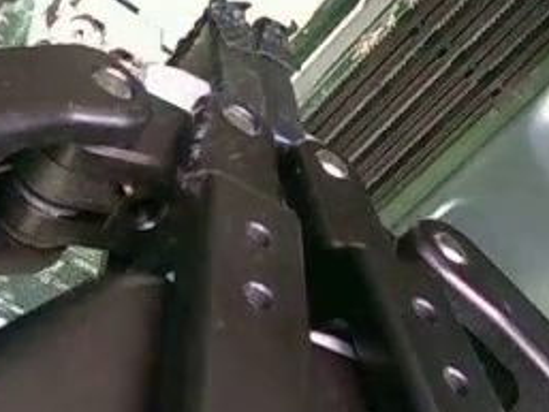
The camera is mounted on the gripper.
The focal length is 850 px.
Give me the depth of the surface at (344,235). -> 110 millimetres
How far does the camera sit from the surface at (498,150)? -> 249 millimetres
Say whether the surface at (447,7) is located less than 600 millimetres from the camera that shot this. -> Yes
